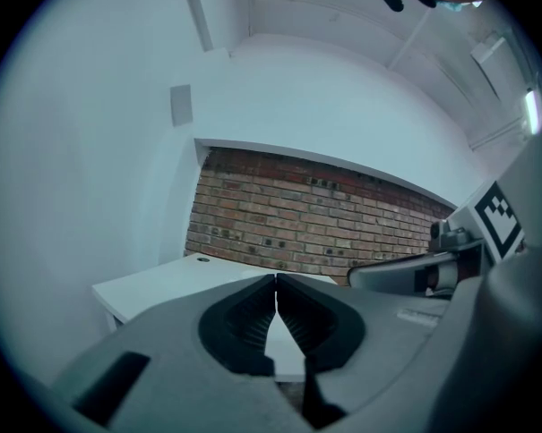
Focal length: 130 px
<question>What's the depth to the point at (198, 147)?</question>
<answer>Approximately 708 mm.</answer>
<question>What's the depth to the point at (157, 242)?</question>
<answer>Approximately 549 mm.</answer>
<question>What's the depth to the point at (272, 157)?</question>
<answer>Approximately 800 mm.</answer>
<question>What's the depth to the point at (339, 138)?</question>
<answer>Approximately 654 mm.</answer>
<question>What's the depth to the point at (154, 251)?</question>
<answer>Approximately 543 mm.</answer>
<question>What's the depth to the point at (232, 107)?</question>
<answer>Approximately 662 mm.</answer>
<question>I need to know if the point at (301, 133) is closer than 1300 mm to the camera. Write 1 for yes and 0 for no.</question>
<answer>1</answer>
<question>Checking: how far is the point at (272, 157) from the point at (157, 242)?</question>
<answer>Approximately 806 mm.</answer>
